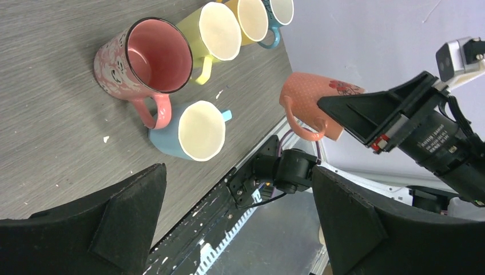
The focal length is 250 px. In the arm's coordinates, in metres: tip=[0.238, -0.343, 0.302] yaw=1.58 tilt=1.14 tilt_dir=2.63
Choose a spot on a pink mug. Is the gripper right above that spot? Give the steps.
Pink mug: pixel (143, 60)
Spot straight below the gripper: (92, 156)
Error right in the image ~ 0.060 m
Error up in the image ~ 0.143 m
Image right, in the arm's axes = (cos(yaw), sin(yaw)) = (cos(1.58), sin(1.58)) = (-0.009, 1.000)
Image up, in the arm's axes = (-sin(yaw), cos(yaw)) = (-1.000, -0.009)
Move = error right * image right + error up * image up = 0.060 * (-0.009, 1.000) + 0.143 * (-1.000, -0.009) = (-0.144, 0.059) m
Target = tip + move = (0.238, -0.343) + (-0.144, 0.059) = (0.094, -0.284) m
Distance to move = sqrt((-0.144)**2 + 0.059**2) = 0.156 m
Lined up (within 0.02 m)? 0.156 >= 0.02, so no
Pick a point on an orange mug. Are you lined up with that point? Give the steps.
Orange mug: pixel (307, 87)
Spot straight below the gripper: (92, 156)
Error right in the image ~ 0.200 m
Error up in the image ~ 0.094 m
Image right, in the arm's axes = (cos(yaw), sin(yaw)) = (cos(1.58), sin(1.58)) = (-0.009, 1.000)
Image up, in the arm's axes = (-sin(yaw), cos(yaw)) = (-1.000, -0.009)
Move = error right * image right + error up * image up = 0.200 * (-0.009, 1.000) + 0.094 * (-1.000, -0.009) = (-0.096, 0.199) m
Target = tip + move = (0.238, -0.343) + (-0.096, 0.199) = (0.142, -0.144) m
Distance to move = sqrt((-0.096)**2 + 0.199**2) = 0.221 m
Lined up (within 0.02 m)? 0.221 >= 0.02, so no
